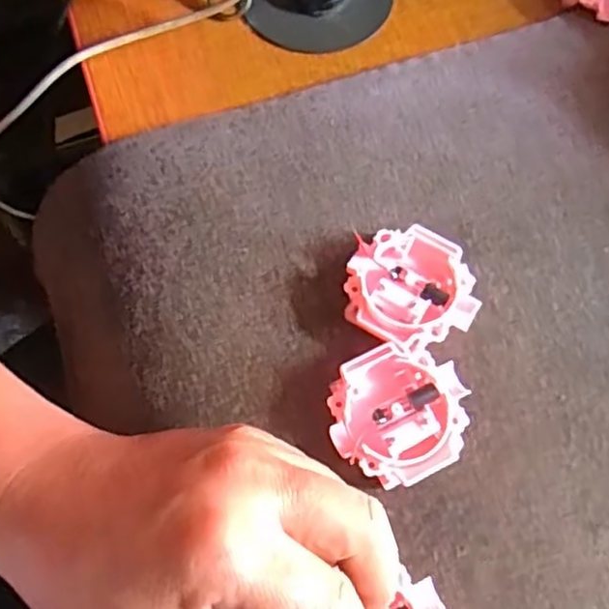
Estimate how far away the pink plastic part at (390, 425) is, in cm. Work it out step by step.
Edge pixels: (389, 342), (389, 490)
Actual size ≈ 5.9 cm
Apparent size = 490 − 342 = 148 px
Focal length ≈ 680 px
Distance from the camera = focal length × actual size ÷ apparent size = 680 × 5.9 ÷ 148 = 27.1 cm
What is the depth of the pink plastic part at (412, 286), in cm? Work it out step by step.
Edge pixels: (343, 286), (474, 286)
Actual size ≈ 5.6 cm
Apparent size = 474 − 343 = 131 px
Distance from the camera = focal length × actual size ÷ apparent size = 680 × 5.6 ÷ 131 = 29.1 cm
